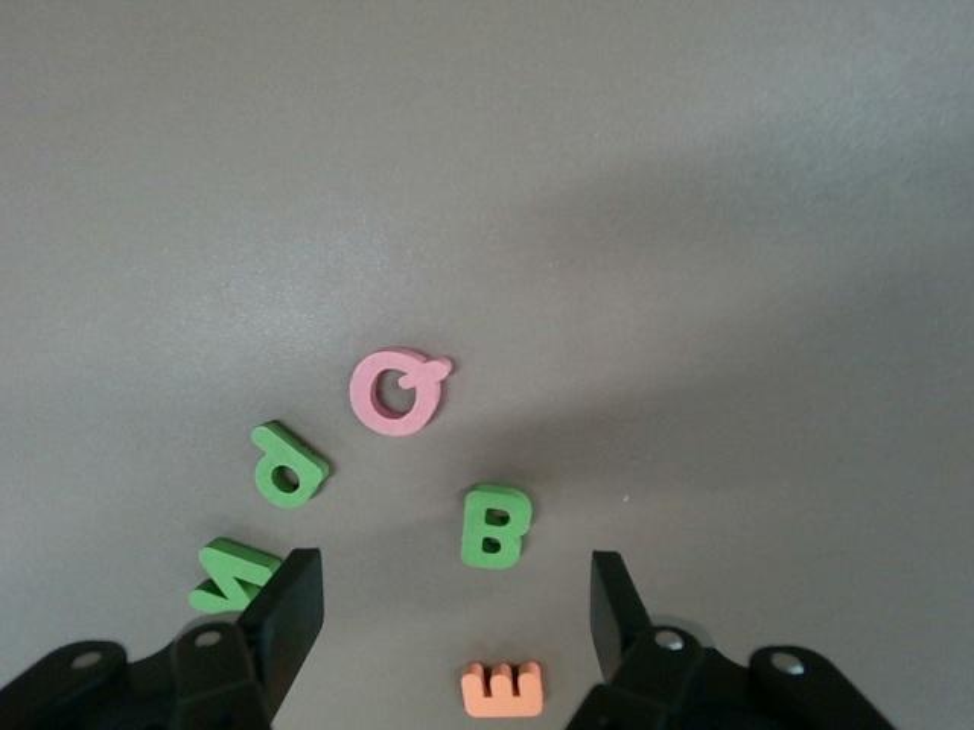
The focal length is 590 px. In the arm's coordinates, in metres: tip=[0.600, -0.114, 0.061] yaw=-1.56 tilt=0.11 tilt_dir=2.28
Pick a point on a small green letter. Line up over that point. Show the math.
Small green letter: pixel (495, 510)
Spot straight below the gripper: (477, 512)
Offset right in the picture ≈ 0.006 m
Offset up in the picture ≈ -0.002 m
Picture right, in the arm's axes = (cos(yaw), sin(yaw)) = (cos(-1.56), sin(-1.56)) = (0.011, -1.000)
Picture up, in the arm's axes = (-sin(yaw), cos(yaw)) = (1.000, 0.011)
Move = offset right × picture right + offset up × picture up = 0.006 × (0.011, -1.000) + (-0.002) × (1.000, 0.011) = (-0.002, -0.006) m
New position = tip + move = (0.600, -0.114) + (-0.002, -0.006) = (0.598, -0.120) m
Length of the move = √((-0.002)² + (-0.006)²) = 0.006 m
Lined up to begin with (within 0.02 m)? 0.006 < 0.02, so yes
